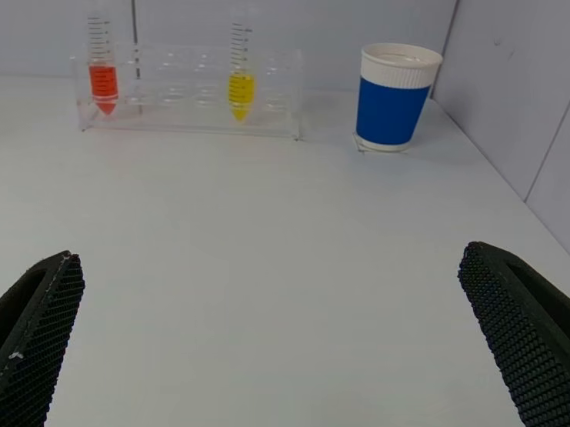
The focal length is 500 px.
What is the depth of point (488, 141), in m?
0.523
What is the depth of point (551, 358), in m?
0.087
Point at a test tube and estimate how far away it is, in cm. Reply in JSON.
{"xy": [241, 75], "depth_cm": 51.4}
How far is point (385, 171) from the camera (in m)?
0.487
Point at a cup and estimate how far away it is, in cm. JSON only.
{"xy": [398, 71], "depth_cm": 46.1}
